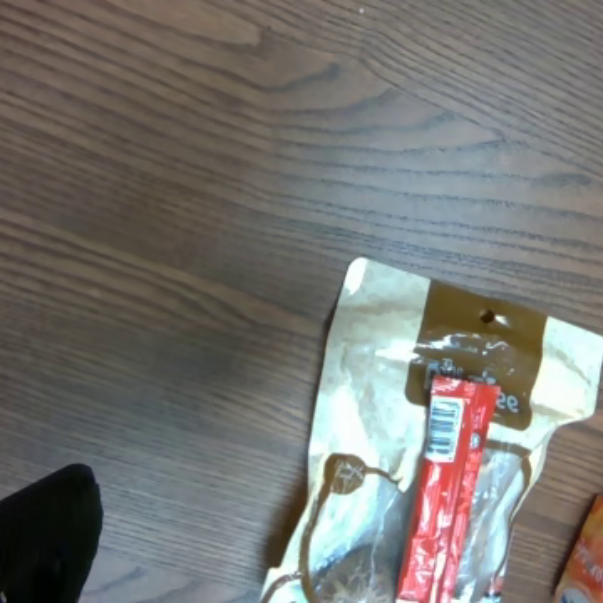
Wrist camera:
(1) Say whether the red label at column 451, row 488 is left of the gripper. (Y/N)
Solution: N.
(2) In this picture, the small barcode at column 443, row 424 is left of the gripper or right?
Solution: Right.
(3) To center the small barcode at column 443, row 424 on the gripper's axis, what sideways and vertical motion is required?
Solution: 3 centimeters right, then 10 centimeters down.
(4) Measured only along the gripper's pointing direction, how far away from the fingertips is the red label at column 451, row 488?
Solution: 13 centimeters.
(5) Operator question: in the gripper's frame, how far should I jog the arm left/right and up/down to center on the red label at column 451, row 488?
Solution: 4 centimeters right, then 13 centimeters down.
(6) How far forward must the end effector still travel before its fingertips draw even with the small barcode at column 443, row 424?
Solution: 14 centimeters.
